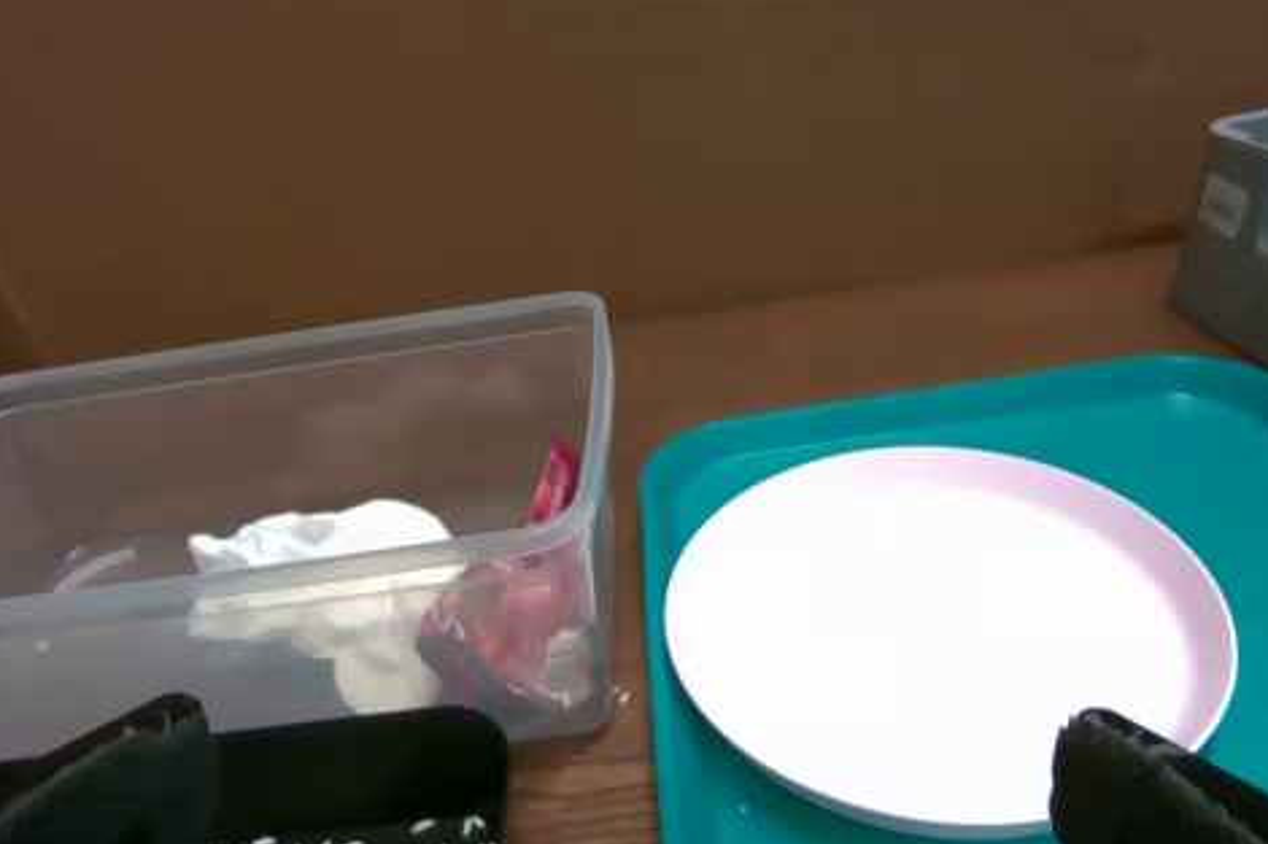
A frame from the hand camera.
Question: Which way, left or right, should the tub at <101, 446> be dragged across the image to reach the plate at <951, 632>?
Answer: right

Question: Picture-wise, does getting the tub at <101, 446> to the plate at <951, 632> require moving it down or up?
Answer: down

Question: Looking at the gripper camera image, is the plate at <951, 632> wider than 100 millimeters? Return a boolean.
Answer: true

